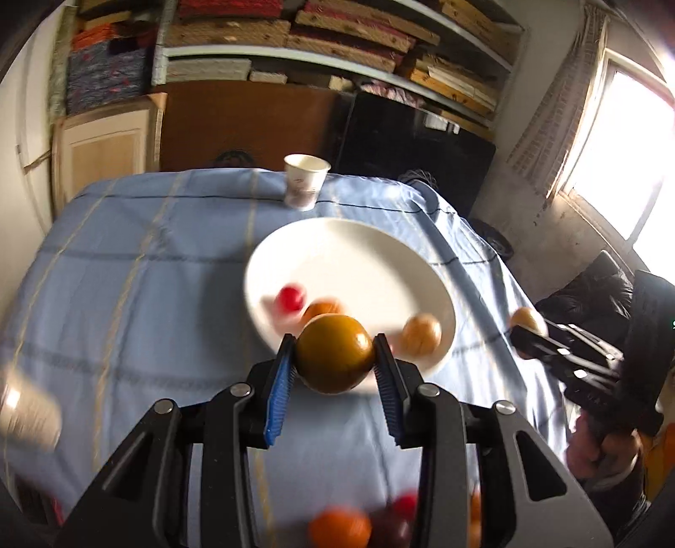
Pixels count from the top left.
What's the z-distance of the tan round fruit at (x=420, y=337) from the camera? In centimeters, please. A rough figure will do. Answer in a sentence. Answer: The estimated depth of the tan round fruit at (x=420, y=337) from the camera is 26 cm.
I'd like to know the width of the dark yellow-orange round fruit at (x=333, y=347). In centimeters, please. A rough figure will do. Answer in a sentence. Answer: The breadth of the dark yellow-orange round fruit at (x=333, y=347) is about 4 cm.
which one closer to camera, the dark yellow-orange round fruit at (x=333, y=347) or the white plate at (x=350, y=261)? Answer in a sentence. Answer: Looking at the dark yellow-orange round fruit at (x=333, y=347) and the white plate at (x=350, y=261), the camera sits closer to the dark yellow-orange round fruit.
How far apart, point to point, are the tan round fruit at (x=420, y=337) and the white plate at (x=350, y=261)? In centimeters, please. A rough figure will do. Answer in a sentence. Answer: The Euclidean distance from the tan round fruit at (x=420, y=337) to the white plate at (x=350, y=261) measures 15 cm.
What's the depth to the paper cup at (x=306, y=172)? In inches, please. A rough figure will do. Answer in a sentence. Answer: Seen from the camera, the paper cup at (x=306, y=172) lies at a depth of 15 in.
